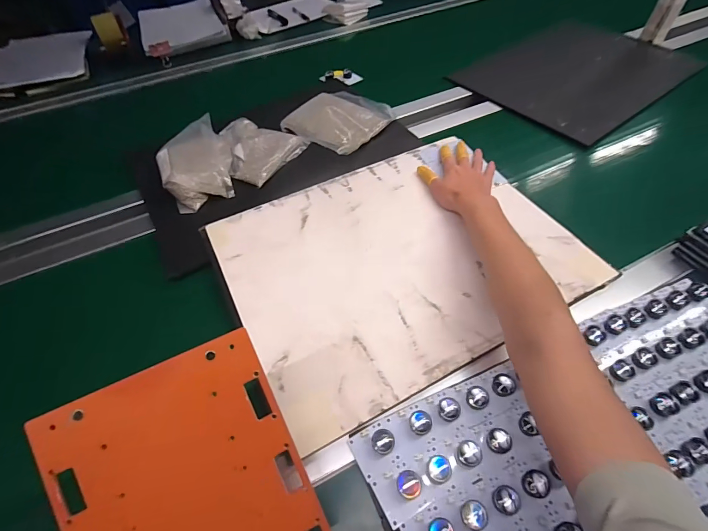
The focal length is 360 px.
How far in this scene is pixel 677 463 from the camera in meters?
0.336

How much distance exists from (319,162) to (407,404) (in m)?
0.588

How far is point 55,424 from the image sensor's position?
25.3 centimetres

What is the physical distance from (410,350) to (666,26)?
102.1 centimetres

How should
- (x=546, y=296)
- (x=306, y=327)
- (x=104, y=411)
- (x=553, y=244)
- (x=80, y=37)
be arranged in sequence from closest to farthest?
(x=104, y=411)
(x=546, y=296)
(x=306, y=327)
(x=553, y=244)
(x=80, y=37)

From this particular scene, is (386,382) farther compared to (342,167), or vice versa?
(342,167)

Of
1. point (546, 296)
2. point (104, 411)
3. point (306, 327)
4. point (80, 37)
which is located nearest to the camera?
point (104, 411)

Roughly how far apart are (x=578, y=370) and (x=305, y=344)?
0.286 meters

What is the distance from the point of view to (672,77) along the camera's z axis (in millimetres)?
799

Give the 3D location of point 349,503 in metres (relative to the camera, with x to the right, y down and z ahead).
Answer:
(-0.004, 0.234, 0.350)

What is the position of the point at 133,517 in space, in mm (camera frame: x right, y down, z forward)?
(-155, 178, 252)

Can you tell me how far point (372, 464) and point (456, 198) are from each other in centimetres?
37.5

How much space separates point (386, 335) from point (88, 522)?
0.312 m

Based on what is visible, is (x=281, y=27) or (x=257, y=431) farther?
(x=281, y=27)

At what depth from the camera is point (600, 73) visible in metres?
0.815

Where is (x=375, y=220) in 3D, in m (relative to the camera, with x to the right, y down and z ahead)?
(0.034, -0.069, 0.552)

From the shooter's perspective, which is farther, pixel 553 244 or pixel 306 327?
pixel 553 244

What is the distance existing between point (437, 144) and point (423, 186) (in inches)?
5.34

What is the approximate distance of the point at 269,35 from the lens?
100.7 cm

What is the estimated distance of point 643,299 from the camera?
456mm

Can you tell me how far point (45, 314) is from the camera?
0.704 meters

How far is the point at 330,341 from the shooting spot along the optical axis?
44.3cm

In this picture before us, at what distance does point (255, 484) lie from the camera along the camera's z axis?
10.76 inches
